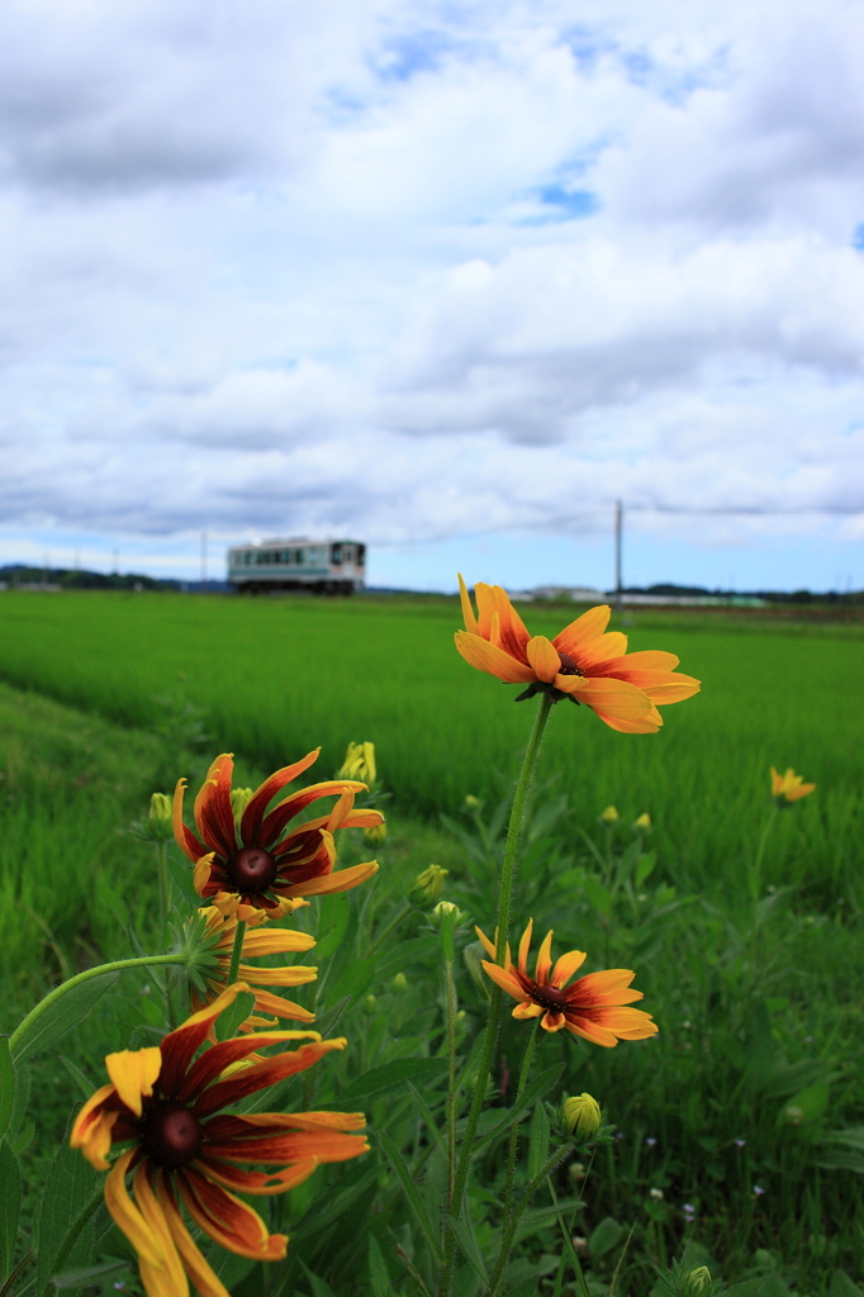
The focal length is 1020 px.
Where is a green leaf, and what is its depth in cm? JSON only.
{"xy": [412, 1193], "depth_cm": 43.2}
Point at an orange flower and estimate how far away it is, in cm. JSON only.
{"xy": [573, 661], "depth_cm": 44.9}
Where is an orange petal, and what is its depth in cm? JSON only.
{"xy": [492, 659], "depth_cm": 40.5}
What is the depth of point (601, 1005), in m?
0.464
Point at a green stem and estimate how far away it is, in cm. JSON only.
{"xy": [451, 1074], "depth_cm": 45.1}
